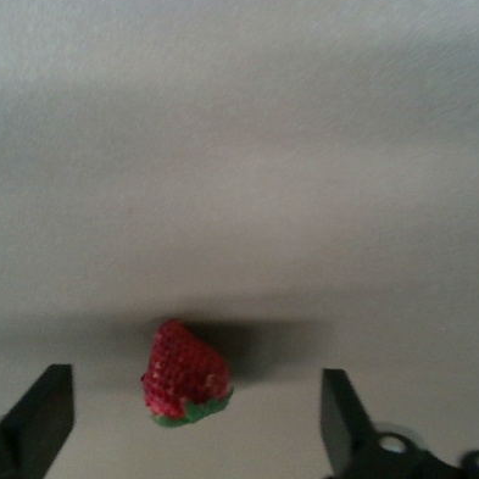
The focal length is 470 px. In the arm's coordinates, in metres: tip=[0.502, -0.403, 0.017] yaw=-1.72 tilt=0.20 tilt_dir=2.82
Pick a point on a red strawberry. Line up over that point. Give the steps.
Red strawberry: at (187, 377)
Where the gripper would land: (197, 399)
Error right in the image ≈ -0.002 m
Error up in the image ≈ 0.010 m
Image right, in the arm's axes = (cos(yaw), sin(yaw)) = (cos(-1.72), sin(-1.72)) = (-0.149, -0.989)
Image up, in the arm's axes = (-sin(yaw), cos(yaw)) = (0.989, -0.149)
Move = error right × image right + error up × image up = -0.002 × (-0.149, -0.989) + 0.010 × (0.989, -0.149) = (0.010, 0.000) m
Goal = tip + move = (0.502, -0.403) + (0.010, 0.000) = (0.512, -0.403) m
Distance to move = √(0.010² + 0.000²) = 0.010 m
Lined up before moving (within 0.02 m)? 0.010 < 0.02, so yes
